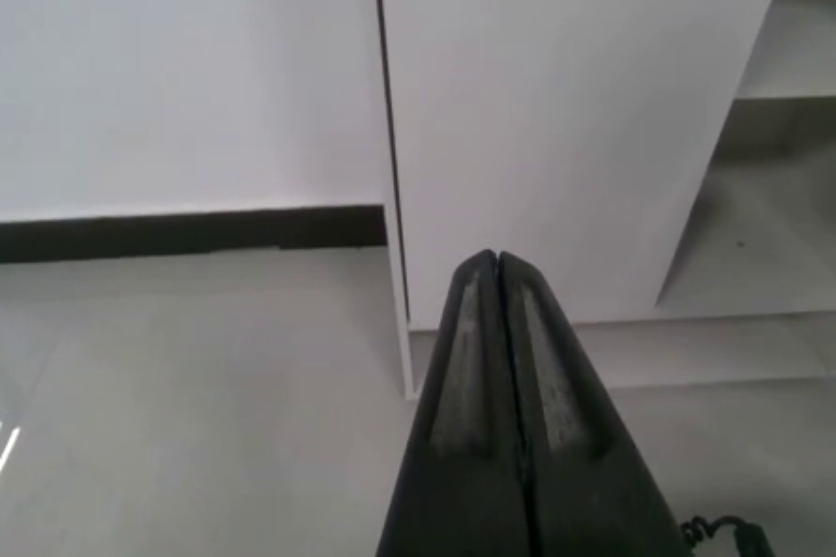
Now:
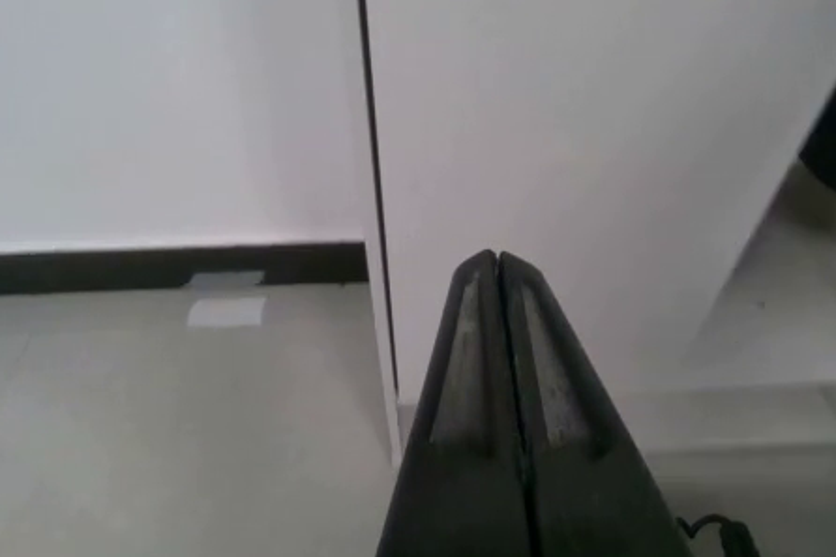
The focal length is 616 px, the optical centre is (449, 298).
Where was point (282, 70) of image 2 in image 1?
[298, 41]
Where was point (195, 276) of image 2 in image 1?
[224, 241]
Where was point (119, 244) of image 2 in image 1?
[154, 212]
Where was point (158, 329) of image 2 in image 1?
[190, 290]
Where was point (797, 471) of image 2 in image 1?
[782, 406]
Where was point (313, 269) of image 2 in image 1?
[330, 233]
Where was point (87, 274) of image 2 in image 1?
[125, 242]
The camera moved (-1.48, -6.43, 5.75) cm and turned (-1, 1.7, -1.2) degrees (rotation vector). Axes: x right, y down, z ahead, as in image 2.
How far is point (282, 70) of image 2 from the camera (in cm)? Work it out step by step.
In image 1: (298, 41)
Lens distortion: small
Corrected for the turn = (298, 41) rotated by (1, -1.7, 1.2) degrees = (283, 23)
Disparity in y = 23 − 70 = -47 px
Pixels from centre = 23 − 298 = -275 px
Depth = (focal length × move down − pixels from centre × move ahead) / disparity = (616 × (-6.43) − (-275) × 5.75) / (-47) = (-3960.88 − (-1581.25)) / (-47) = -2379.63 / (-47) = 50.6 cm
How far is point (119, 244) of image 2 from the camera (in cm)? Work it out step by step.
In image 1: (154, 212)
Lens distortion: small
Corrected for the turn = (154, 212) rotated by (1, -1.7, 1.2) degrees = (132, 193)
Disparity in y = 193 − 244 = -51 px
Pixels from centre = 193 − 298 = -105 px
Depth = (focal length × move down − pixels from centre × move ahead) / disparity = (616 × (-6.43) − (-105) × 5.75) / (-51) = (-3960.88 − (-603.75)) / (-51) = -3357.13 / (-51) = 65.8 cm
